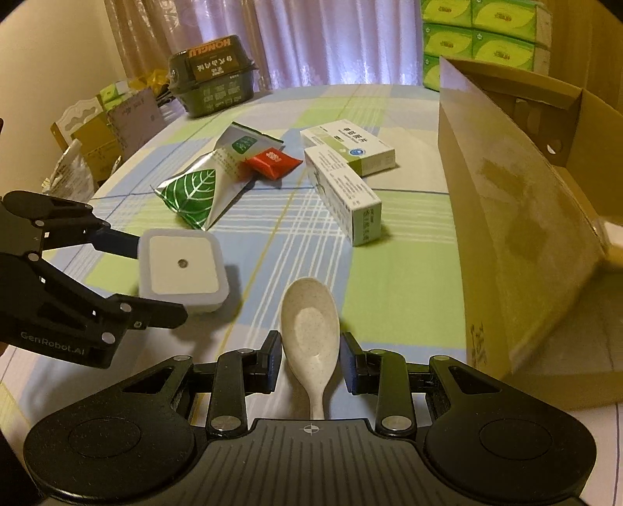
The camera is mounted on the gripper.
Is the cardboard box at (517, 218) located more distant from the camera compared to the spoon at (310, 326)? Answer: no
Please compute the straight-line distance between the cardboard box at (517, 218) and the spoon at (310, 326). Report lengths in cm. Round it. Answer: 11 centimetres
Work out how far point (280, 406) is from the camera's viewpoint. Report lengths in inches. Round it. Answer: 6 inches
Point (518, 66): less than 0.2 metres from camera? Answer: no
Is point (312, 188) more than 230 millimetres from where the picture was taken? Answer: yes
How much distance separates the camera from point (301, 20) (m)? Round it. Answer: 1.04 metres
